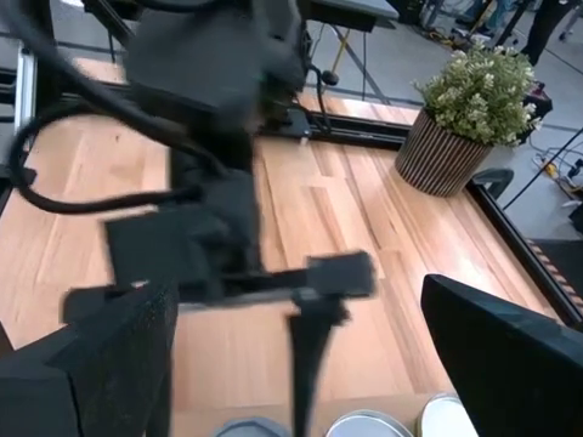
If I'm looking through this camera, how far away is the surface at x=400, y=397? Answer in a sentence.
In camera coordinates, the surface at x=400, y=397 has a depth of 401 mm.

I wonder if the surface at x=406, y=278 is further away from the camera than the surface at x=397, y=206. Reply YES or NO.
NO

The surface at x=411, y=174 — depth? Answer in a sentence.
From where the picture was taken, the surface at x=411, y=174 is about 703 mm away.

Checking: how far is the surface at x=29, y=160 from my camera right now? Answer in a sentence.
The estimated depth of the surface at x=29, y=160 from the camera is 503 mm.

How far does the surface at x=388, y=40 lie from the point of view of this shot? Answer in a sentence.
The depth of the surface at x=388, y=40 is 4224 mm.

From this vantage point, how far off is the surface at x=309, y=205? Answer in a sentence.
Seen from the camera, the surface at x=309, y=205 lies at a depth of 594 mm.

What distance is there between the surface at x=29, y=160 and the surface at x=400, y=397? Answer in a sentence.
A straight line from the surface at x=29, y=160 to the surface at x=400, y=397 would be 535 mm long.

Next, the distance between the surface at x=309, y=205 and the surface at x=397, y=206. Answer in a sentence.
The straight-line distance between the surface at x=309, y=205 and the surface at x=397, y=206 is 159 mm.

